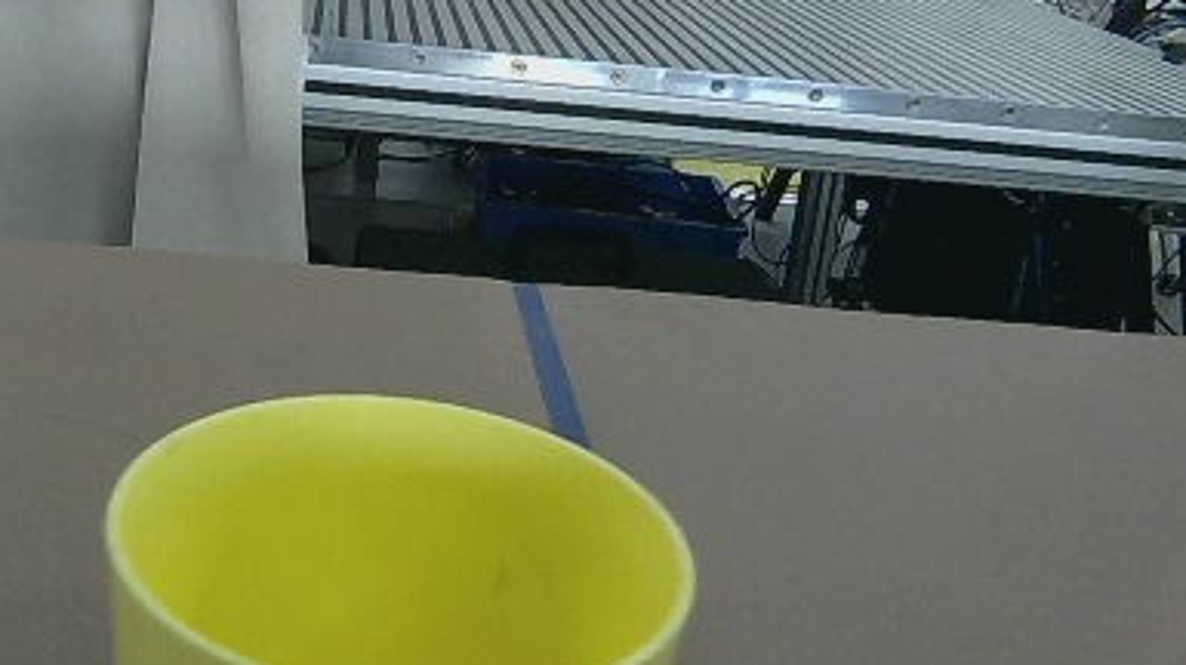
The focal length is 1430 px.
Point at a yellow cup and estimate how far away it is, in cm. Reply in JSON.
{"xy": [398, 614], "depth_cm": 22.8}
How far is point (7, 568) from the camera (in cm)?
32.0
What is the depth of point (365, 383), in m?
0.43
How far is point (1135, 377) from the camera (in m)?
0.51
